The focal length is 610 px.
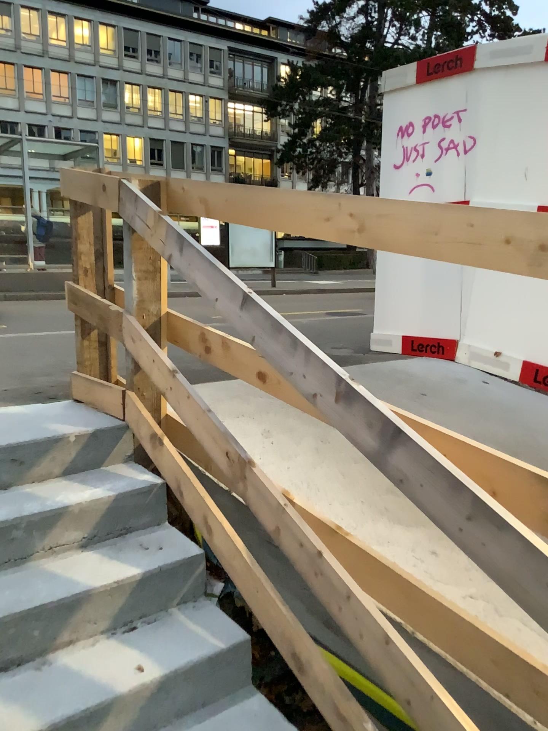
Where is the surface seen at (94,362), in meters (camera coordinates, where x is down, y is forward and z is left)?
(0.02, 2.82, 0.83)

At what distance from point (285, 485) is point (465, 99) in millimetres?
3057

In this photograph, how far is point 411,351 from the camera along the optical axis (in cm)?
457

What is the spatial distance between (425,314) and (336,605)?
3294mm

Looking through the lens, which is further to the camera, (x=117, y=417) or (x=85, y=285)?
(x=85, y=285)

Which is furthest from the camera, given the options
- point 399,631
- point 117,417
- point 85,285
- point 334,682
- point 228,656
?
point 85,285

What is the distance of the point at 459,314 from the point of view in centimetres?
430

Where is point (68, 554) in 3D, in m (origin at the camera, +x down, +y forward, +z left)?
(0.66, 2.02, 0.68)

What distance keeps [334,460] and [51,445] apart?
1.15m

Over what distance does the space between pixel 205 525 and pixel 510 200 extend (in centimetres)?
296

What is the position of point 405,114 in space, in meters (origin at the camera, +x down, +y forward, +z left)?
(-1.80, 4.48, -0.98)

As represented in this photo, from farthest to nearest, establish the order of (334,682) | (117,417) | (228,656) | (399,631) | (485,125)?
1. (485,125)
2. (117,417)
3. (228,656)
4. (334,682)
5. (399,631)

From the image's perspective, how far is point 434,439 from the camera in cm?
138

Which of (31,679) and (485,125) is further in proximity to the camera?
(485,125)

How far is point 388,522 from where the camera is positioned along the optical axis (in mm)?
2148

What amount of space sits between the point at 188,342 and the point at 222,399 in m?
0.92

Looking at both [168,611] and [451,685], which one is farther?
[168,611]

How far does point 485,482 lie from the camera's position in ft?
4.45

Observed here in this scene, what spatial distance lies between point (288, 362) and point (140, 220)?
3.06 ft

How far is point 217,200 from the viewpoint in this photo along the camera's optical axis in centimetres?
206

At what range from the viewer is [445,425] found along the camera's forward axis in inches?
123

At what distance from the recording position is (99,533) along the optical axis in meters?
2.12

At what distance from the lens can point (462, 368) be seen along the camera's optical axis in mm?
4195
